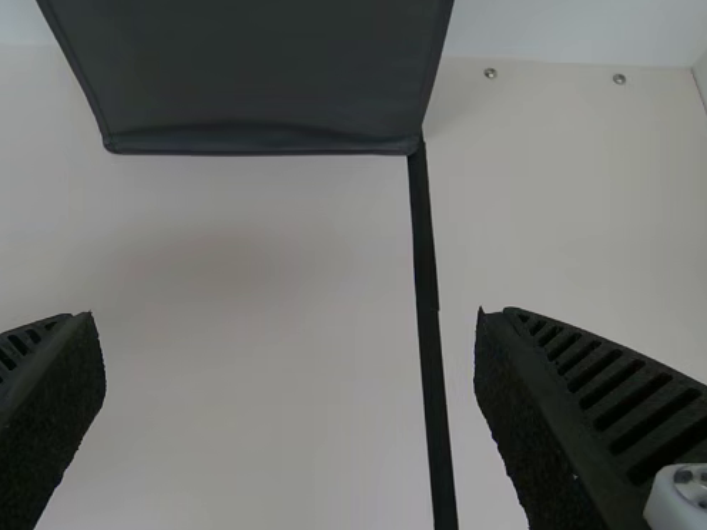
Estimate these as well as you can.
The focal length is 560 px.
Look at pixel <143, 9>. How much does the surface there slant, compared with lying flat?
88 deg.
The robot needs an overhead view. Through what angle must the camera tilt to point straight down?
28 deg.
